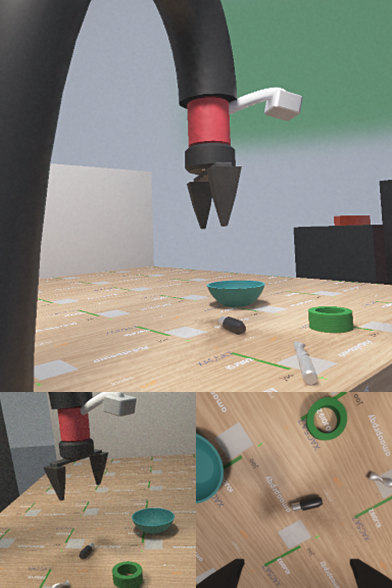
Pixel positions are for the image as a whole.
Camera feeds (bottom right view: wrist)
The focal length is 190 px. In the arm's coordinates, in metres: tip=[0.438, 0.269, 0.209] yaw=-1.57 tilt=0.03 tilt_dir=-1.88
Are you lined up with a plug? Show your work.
Plug: pixel (307, 504)
Going straight down, the gripper lands at: (294, 511)
Error right in the picture ≈ 0.017 m
Error up in the picture ≈ 0.016 m
Picture right, in the arm's axes = (cos(yaw), sin(yaw)) = (cos(-1.57), sin(-1.57)) = (0.001, -1.000)
Picture up, in the arm's axes = (-sin(yaw), cos(yaw)) = (1.000, 0.001)
Move = error right * picture right + error up * picture up = 0.017 * (0.001, -1.000) + 0.016 * (1.000, 0.001) = (0.016, -0.017) m
Target = tip + move = (0.438, 0.269) + (0.016, -0.017) = (0.454, 0.252) m
Distance to move = sqrt(0.016^2 + (-0.017)^2) = 0.023 m
Lined up (within 0.02 m)? 0.023 >= 0.02, so no
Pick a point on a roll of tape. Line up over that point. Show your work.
Roll of tape: pixel (337, 411)
Going straight down, the gripper lands at: (294, 511)
Error right in the picture ≈ 0.053 m
Error up in the picture ≈ 0.132 m
Picture right, in the arm's axes = (cos(yaw), sin(yaw)) = (cos(-1.57), sin(-1.57)) = (0.001, -1.000)
Picture up, in the arm's axes = (-sin(yaw), cos(yaw)) = (1.000, 0.001)
Move = error right * picture right + error up * picture up = 0.053 * (0.001, -1.000) + 0.132 * (1.000, 0.001) = (0.132, -0.053) m
Target = tip + move = (0.438, 0.269) + (0.132, -0.053) = (0.570, 0.216) m
Distance to move = sqrt(0.132^2 + (-0.053)^2) = 0.142 m
Lined up already (within 0.02 m)? 0.142 >= 0.02, so no
